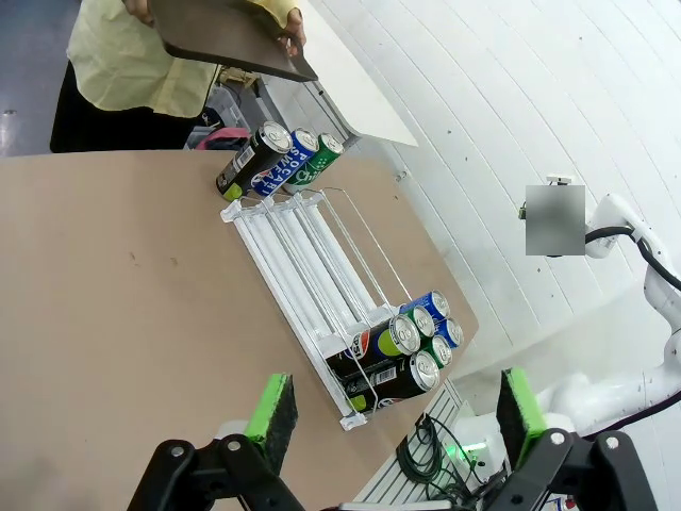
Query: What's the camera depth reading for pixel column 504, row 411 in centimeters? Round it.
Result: 12
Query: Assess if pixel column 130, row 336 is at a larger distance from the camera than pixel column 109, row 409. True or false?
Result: True
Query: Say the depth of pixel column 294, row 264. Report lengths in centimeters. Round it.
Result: 62
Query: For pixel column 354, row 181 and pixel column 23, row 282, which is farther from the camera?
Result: pixel column 354, row 181
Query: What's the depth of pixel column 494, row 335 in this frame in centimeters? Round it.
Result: 198
